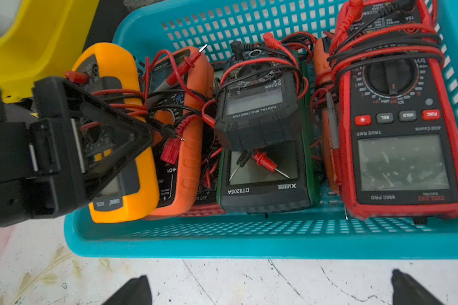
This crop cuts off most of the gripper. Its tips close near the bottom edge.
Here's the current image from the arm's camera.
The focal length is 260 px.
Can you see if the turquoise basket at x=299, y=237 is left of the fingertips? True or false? false
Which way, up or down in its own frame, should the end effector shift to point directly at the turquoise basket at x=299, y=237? down
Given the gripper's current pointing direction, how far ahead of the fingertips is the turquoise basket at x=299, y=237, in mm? around 69 millimeters
